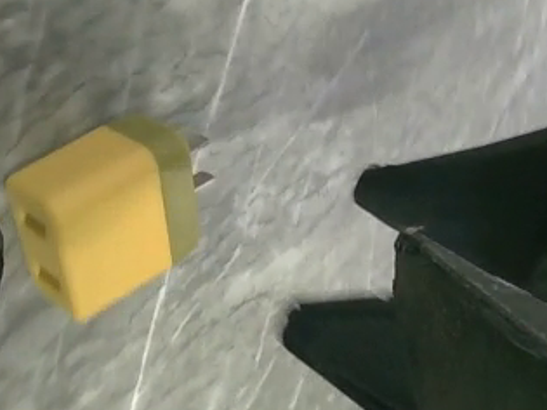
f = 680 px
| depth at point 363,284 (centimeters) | 38 |
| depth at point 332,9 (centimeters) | 26 |
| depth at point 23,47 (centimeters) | 16 |
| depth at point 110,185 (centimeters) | 17 |
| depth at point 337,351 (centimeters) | 17 |
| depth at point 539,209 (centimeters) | 23 |
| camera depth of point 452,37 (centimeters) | 36 |
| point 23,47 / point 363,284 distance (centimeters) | 26 |
